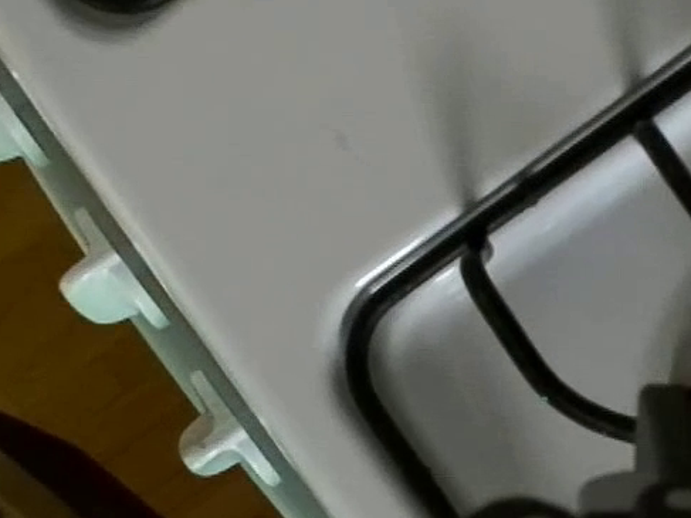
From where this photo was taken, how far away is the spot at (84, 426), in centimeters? 135.5 cm
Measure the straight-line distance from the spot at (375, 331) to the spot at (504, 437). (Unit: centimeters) 5.1 cm
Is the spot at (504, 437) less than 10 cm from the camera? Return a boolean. False
